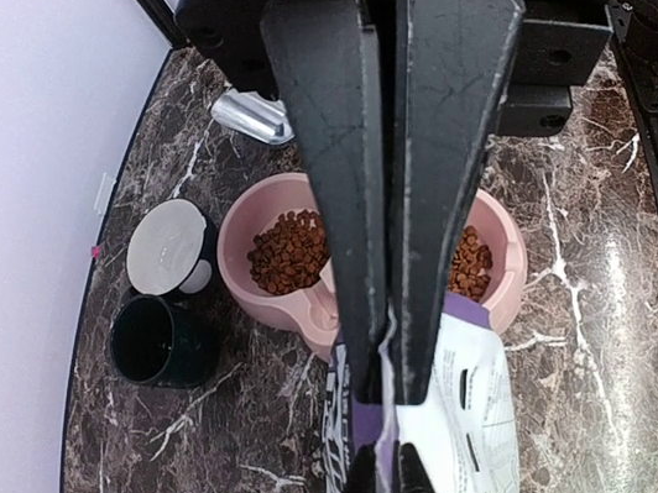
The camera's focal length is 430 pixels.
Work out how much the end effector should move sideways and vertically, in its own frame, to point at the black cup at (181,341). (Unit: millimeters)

It's 183 millimeters to the left and 143 millimeters down.

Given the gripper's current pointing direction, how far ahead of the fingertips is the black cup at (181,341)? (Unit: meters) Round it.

Around 0.22 meters to go.

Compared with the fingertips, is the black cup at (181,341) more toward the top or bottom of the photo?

The black cup at (181,341) is nearer the top of the photo than the fingertips.

